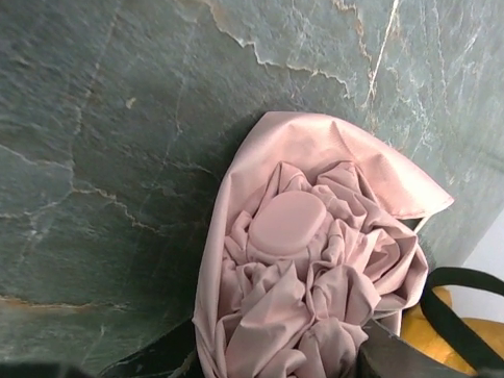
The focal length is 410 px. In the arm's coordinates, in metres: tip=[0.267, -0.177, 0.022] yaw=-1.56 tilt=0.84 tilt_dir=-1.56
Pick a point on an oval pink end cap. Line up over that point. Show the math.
Oval pink end cap: pixel (284, 227)
Spot straight below the gripper: (251, 270)
Gap right in the image ≈ -0.008 m (measured parallel to the ground, though from here the point appears right of the landing spot)
Gap up in the image ≈ 0.050 m
Image right, in the arm's axes = (cos(yaw), sin(yaw)) = (cos(-1.56), sin(-1.56)) = (0.011, -1.000)
Image up, in the arm's axes = (-sin(yaw), cos(yaw)) = (1.000, 0.011)
Move = gap right × image right + gap up × image up = -0.008 × (0.011, -1.000) + 0.050 × (1.000, 0.011) = (0.050, 0.009) m
New position = tip + move = (0.267, -0.177) + (0.050, 0.009) = (0.317, -0.168) m
Distance to move = √(0.050² + 0.009²) = 0.051 m
Lined up to begin with (within 0.02 m)? 0.051 ≥ 0.02, so no
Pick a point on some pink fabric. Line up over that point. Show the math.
Pink fabric: pixel (279, 321)
Spot straight below the gripper: (251, 270)
Gap right in the image ≈ -0.028 m (measured parallel to the ground, though from here the point appears right of the landing spot)
Gap up in the image ≈ 0.045 m (measured parallel to the ground, though from here the point appears below the landing spot)
Image right, in the arm's axes = (cos(yaw), sin(yaw)) = (cos(-1.56), sin(-1.56)) = (0.011, -1.000)
Image up, in the arm's axes = (-sin(yaw), cos(yaw)) = (1.000, 0.011)
Move = gap right × image right + gap up × image up = -0.028 × (0.011, -1.000) + 0.045 × (1.000, 0.011) = (0.045, 0.028) m
New position = tip + move = (0.267, -0.177) + (0.045, 0.028) = (0.312, -0.149) m
Distance to move = √(0.045² + 0.028²) = 0.053 m
Lined up to begin with (within 0.02 m)? 0.053 ≥ 0.02, so no
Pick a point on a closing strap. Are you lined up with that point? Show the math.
Closing strap: pixel (449, 326)
Spot straight below the gripper: (251, 270)
Gap right in the image ≈ 0.239 m
Gap up in the image ≈ -0.304 m
Image right, in the arm's axes = (cos(yaw), sin(yaw)) = (cos(-1.56), sin(-1.56)) = (0.011, -1.000)
Image up, in the arm's axes = (-sin(yaw), cos(yaw)) = (1.000, 0.011)
Move = gap right × image right + gap up × image up = 0.239 × (0.011, -1.000) + (-0.304) × (1.000, 0.011) = (-0.301, -0.242) m
New position = tip + move = (0.267, -0.177) + (-0.301, -0.242) = (-0.034, -0.419) m
Distance to move = √((-0.301)² + (-0.242)²) = 0.386 m
Lined up (within 0.02 m)? 0.386 ≥ 0.02, so no
